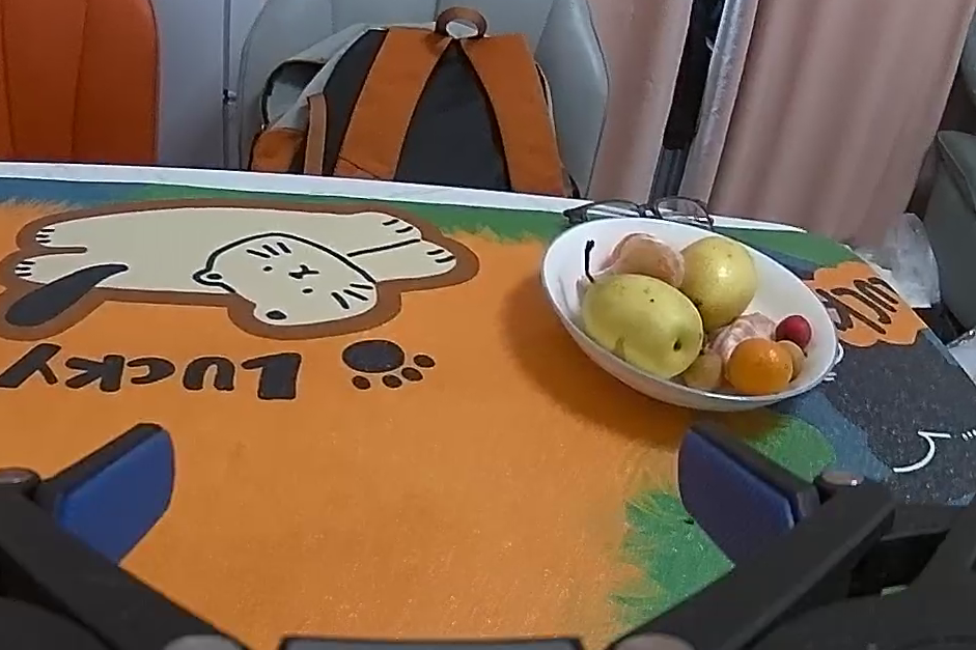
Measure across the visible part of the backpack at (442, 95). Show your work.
True span ≈ 34.4 cm
Edges: (269, 81), (550, 105)
Span in pixels = √((550 - 269)² + (105 - 81)²) = 282 px
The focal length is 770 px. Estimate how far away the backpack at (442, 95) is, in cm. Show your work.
Distance = focal length × true span / span in pixels = 770 × 34.4 / 282 = 93.9 cm
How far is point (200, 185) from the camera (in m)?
0.62
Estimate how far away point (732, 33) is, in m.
1.67
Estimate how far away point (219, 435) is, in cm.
38.4
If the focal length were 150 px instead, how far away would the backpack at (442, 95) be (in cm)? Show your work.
Distance = focal length × true span / span in pixels = 150 × 34.4 / 282 = 18.3 cm
